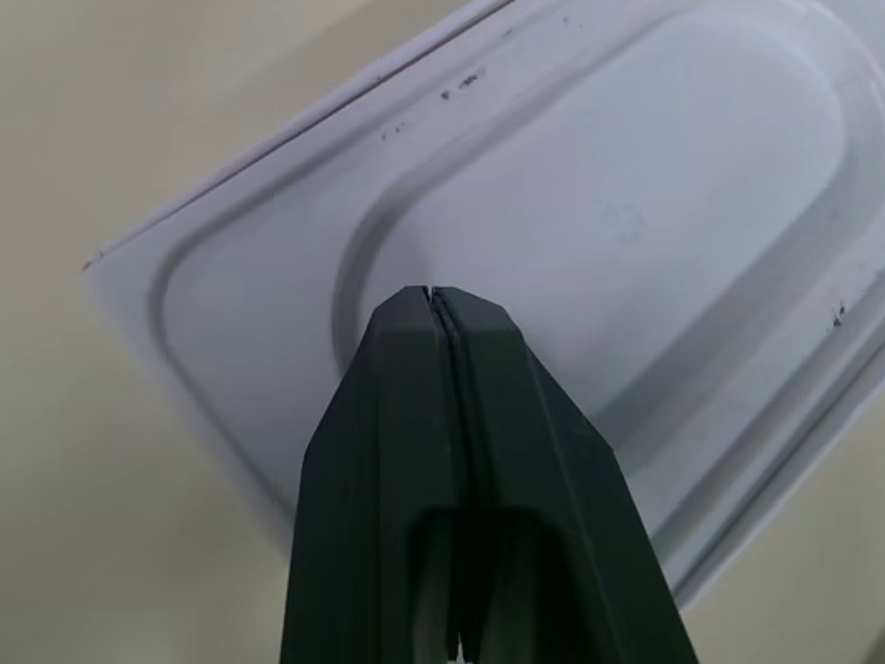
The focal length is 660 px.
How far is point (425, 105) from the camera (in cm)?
11.4
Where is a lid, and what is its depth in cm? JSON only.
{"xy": [655, 158], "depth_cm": 11.9}
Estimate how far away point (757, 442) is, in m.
0.102
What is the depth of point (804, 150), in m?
0.127
